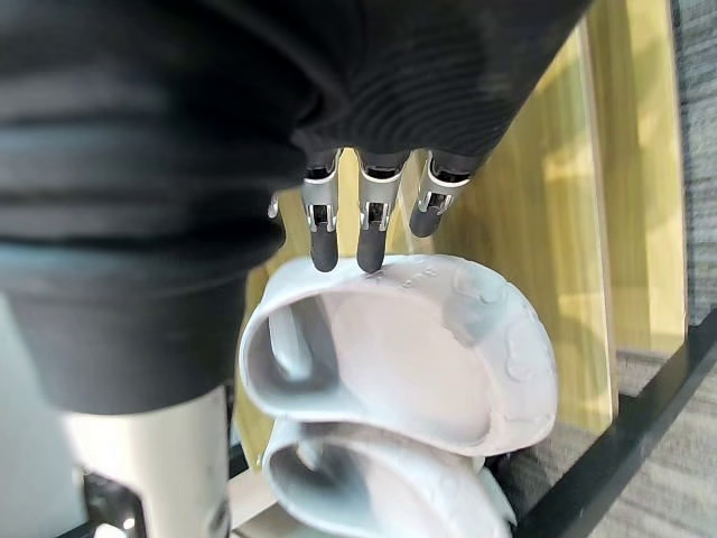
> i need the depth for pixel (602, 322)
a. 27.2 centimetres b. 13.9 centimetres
a.
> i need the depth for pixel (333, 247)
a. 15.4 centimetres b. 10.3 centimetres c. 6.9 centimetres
a.
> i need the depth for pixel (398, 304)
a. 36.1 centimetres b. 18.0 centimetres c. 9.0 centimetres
b.
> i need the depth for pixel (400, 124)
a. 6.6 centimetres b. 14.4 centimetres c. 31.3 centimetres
a.
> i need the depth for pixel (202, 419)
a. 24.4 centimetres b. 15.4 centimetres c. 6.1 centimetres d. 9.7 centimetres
c.
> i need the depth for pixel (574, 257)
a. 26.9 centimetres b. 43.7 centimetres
a.
